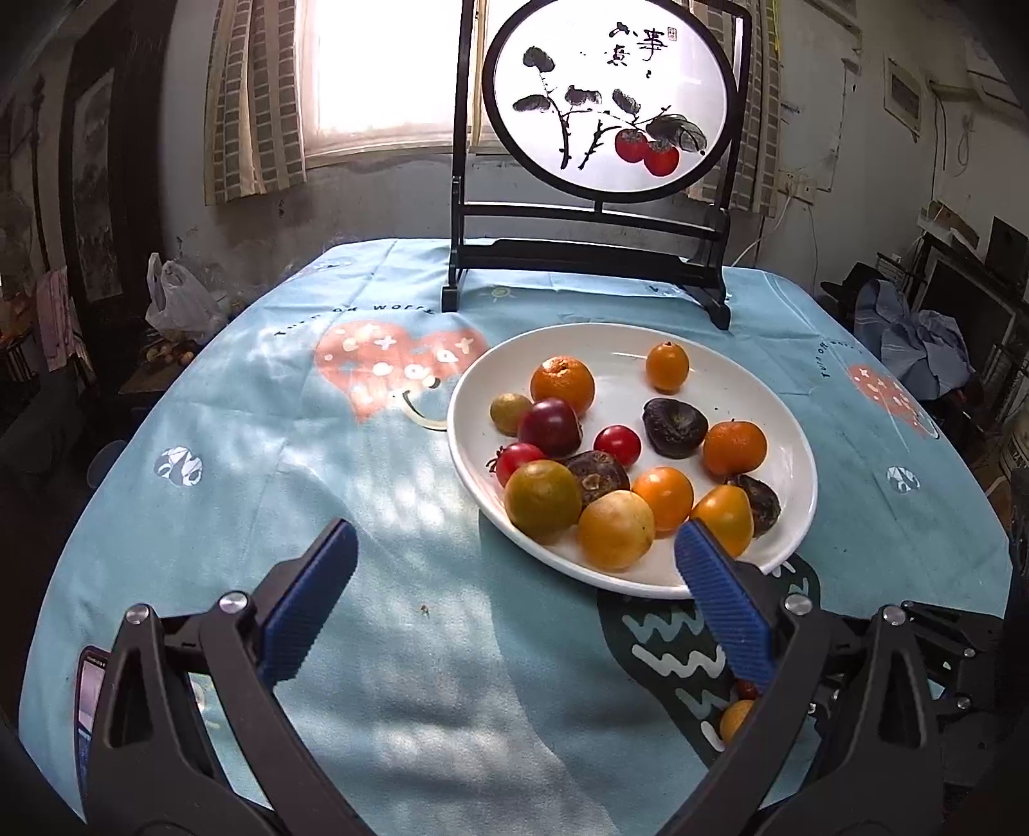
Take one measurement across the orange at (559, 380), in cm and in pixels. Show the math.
Actual span: about 4.4 cm
Edges: (534, 372), (594, 393)
Span in pixels = sqrt((594 - 534)^2 + (393 - 372)^2) = 64 px
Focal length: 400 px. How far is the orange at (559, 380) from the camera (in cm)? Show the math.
Distance = focal length * actual span / span in pixels = 400 * 4.4 / 64 = 27.5 cm
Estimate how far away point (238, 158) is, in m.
0.641
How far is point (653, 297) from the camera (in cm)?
47.8
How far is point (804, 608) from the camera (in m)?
0.059
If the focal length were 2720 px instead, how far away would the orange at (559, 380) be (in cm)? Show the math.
Distance = focal length * actual span / span in pixels = 2720 * 4.4 / 64 = 187.0 cm
